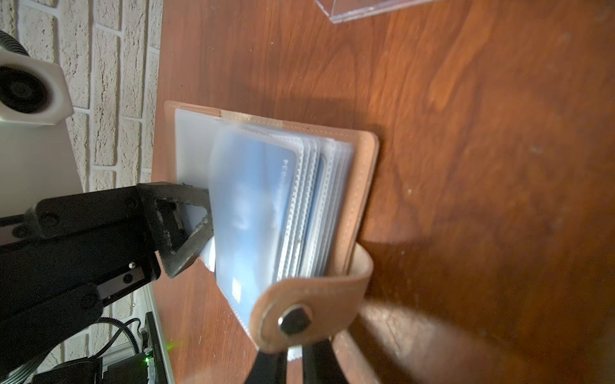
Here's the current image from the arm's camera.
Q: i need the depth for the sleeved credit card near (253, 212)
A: around 9.5 cm
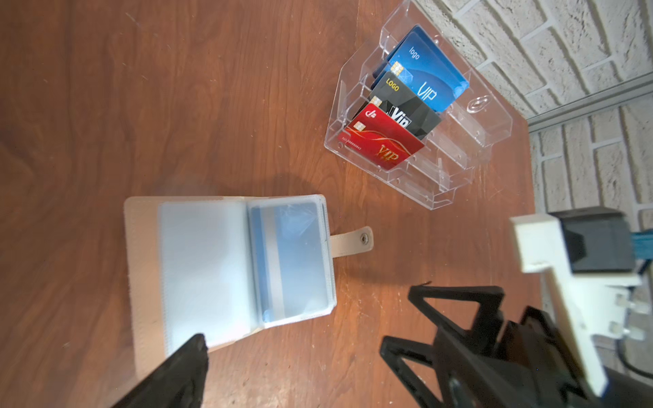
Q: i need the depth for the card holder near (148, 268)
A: around 15.9 cm
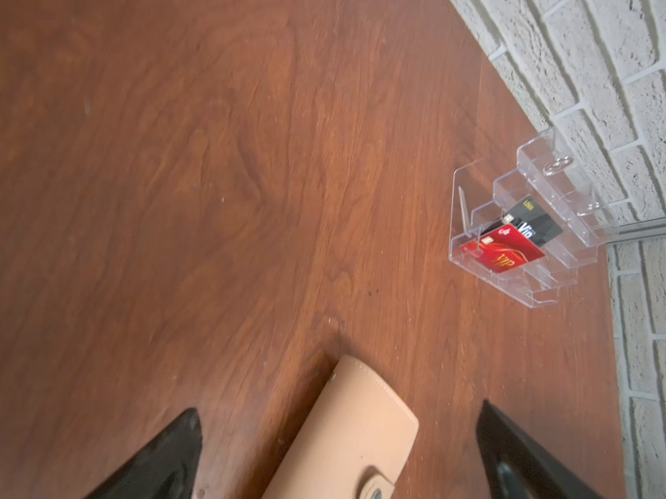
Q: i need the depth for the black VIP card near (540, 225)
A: around 28.6 cm
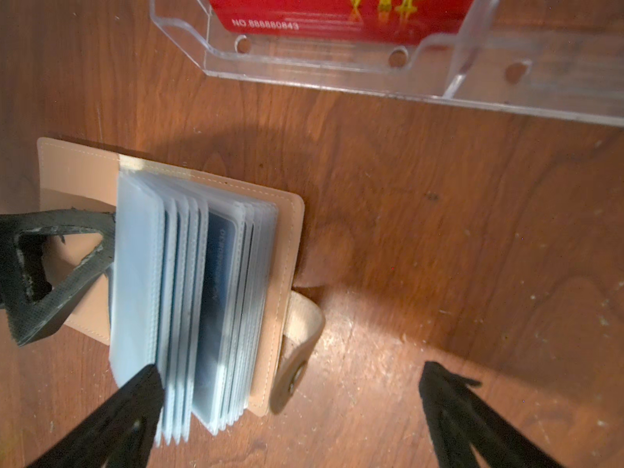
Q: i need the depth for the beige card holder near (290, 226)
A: around 11.1 cm
